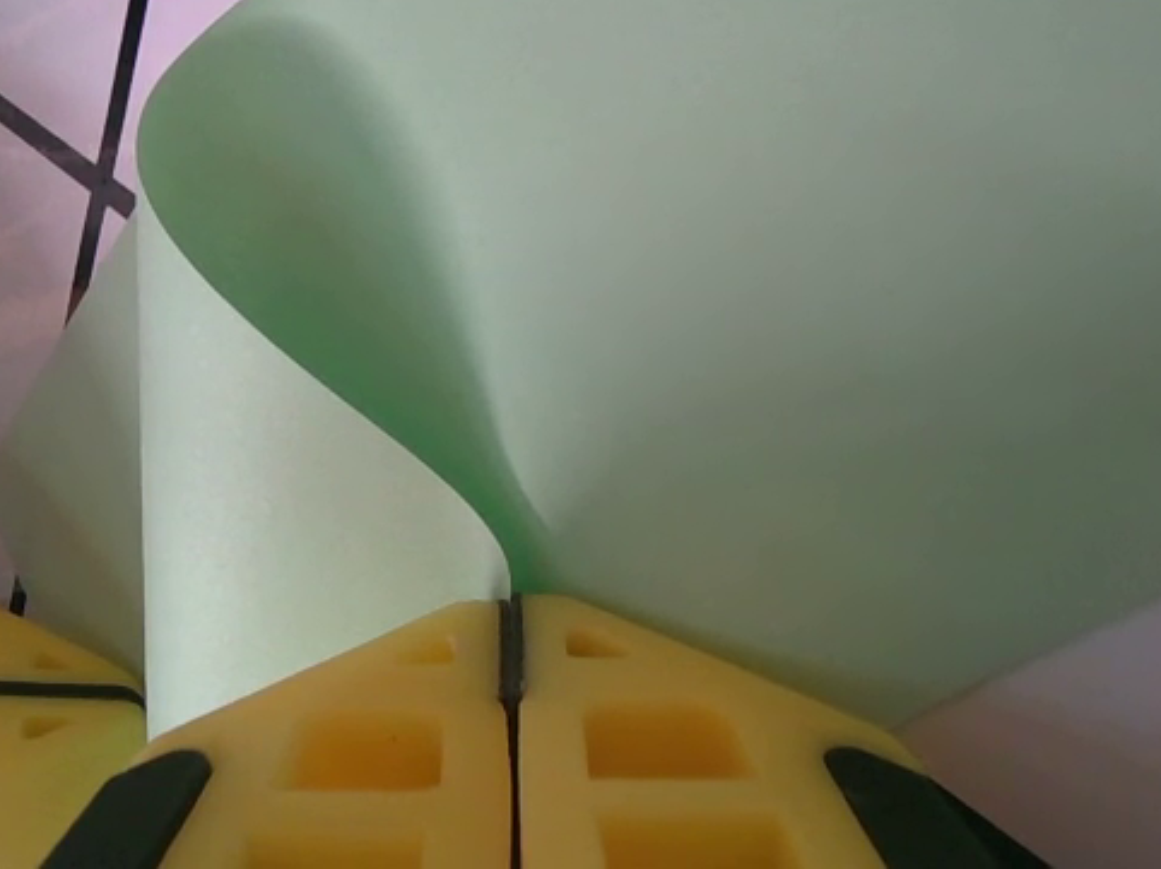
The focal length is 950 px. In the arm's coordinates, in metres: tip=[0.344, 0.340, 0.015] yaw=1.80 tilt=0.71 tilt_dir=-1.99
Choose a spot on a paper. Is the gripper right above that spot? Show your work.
Paper: pixel (808, 196)
Spot straight below the gripper: (532, 640)
Error right in the image ≈ 0.029 m
Error up in the image ≈ 0.044 m
Image right, in the arm's axes = (cos(yaw), sin(yaw)) = (cos(1.80), sin(1.80)) = (-0.227, 0.974)
Image up, in the arm's axes = (-sin(yaw), cos(yaw)) = (-0.974, -0.227)
Move = error right × image right + error up × image up = 0.029 × (-0.227, 0.974) + 0.044 × (-0.974, -0.227) = (-0.049, 0.018) m
Target = tip + move = (0.344, 0.340) + (-0.049, 0.018) = (0.295, 0.358) m
Length of the move = √((-0.049)² + 0.018²) = 0.052 m
Lined up (within 0.02 m)? 0.052 ≥ 0.02, so no
